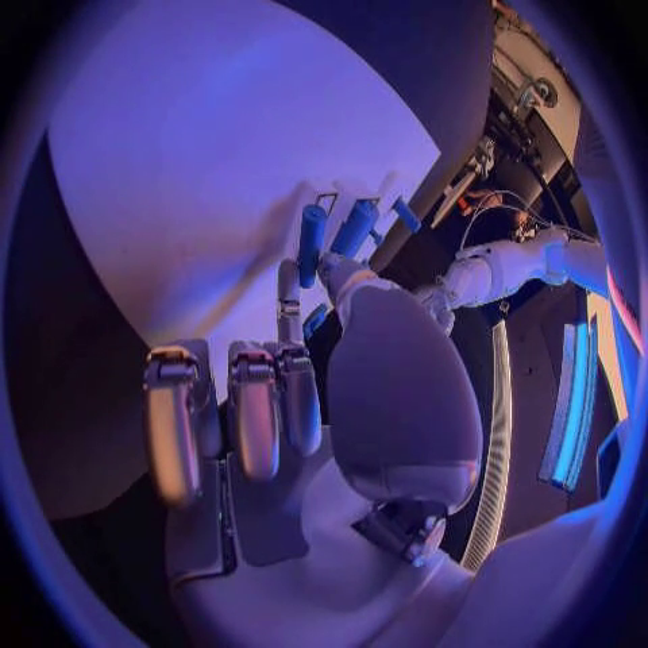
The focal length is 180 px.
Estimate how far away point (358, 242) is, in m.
0.145
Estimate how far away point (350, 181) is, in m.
0.130
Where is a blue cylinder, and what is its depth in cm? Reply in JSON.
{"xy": [363, 216], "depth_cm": 12.6}
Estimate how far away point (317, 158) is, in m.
0.093
